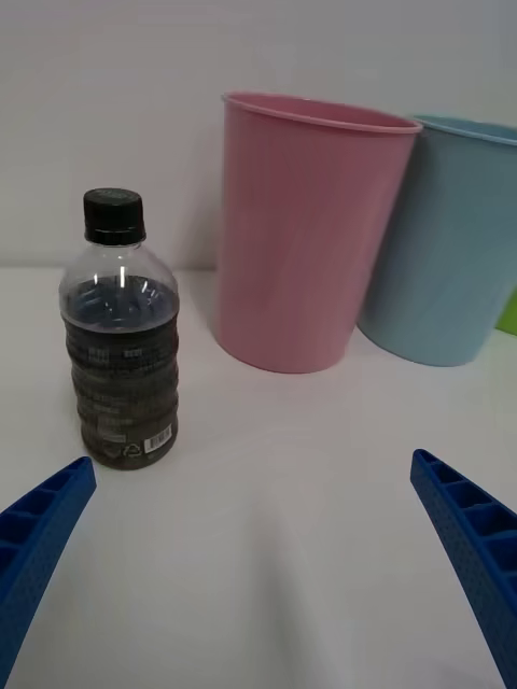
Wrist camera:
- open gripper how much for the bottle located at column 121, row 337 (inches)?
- 2.5 inches
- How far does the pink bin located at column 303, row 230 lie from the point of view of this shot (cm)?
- 33.8 centimeters
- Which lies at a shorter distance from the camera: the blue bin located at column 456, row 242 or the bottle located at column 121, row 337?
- the bottle
